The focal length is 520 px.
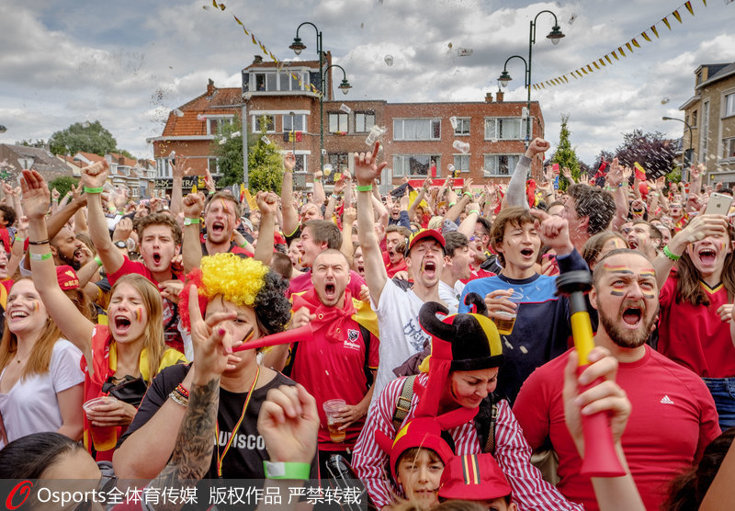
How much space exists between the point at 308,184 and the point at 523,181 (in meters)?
31.3

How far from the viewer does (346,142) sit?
36906 mm

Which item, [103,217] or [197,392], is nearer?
[197,392]

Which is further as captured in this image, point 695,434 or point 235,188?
point 235,188

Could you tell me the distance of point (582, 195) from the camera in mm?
4695

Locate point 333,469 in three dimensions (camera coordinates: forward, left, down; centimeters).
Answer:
(261, 17, 107)

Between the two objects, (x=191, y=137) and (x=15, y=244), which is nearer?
(x=15, y=244)

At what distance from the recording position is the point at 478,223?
23.2ft

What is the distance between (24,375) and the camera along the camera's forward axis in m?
3.01

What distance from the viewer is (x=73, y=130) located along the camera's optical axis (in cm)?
7556

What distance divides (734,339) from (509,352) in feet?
3.56

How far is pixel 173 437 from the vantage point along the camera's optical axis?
1887 mm

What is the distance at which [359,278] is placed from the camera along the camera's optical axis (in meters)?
3.93

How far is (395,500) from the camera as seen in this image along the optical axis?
212cm

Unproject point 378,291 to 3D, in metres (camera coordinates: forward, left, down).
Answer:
(3.43, -0.07, 0.24)

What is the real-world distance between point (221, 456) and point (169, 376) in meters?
0.40

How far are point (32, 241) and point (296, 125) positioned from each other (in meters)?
34.7

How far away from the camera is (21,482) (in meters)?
1.63

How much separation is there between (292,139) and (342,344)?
65.6 feet

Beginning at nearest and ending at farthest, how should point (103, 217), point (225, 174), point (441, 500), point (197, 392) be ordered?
point (197, 392) → point (441, 500) → point (103, 217) → point (225, 174)

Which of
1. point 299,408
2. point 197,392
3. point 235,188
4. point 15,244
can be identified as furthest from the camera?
point 235,188

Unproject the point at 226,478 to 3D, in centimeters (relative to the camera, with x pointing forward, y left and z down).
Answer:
(205, 55, 88)

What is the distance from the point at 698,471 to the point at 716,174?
3512 centimetres
